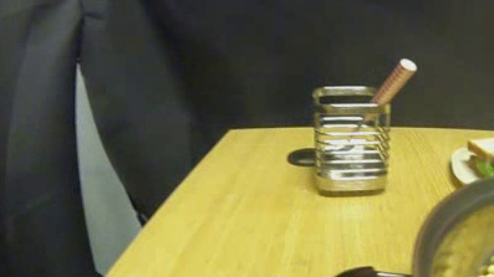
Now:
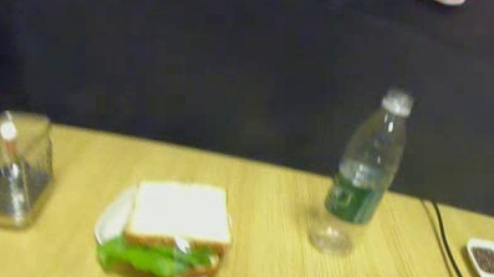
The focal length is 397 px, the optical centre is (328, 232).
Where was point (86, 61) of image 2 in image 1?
[331, 61]
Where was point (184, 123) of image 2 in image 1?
[445, 106]
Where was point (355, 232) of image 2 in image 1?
out of view
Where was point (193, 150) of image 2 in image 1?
[457, 131]
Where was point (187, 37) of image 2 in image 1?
[430, 27]
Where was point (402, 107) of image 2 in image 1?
out of view
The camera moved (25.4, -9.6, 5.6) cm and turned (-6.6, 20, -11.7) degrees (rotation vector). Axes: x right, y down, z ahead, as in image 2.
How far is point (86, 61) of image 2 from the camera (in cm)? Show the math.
Match in image 1: (331, 61)
Lens distortion: too large to triangulate
Depth ≈ 48.1 cm
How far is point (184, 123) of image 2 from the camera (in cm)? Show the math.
Match in image 1: (445, 106)
Lens distortion: too large to triangulate
Depth ≈ 57.0 cm
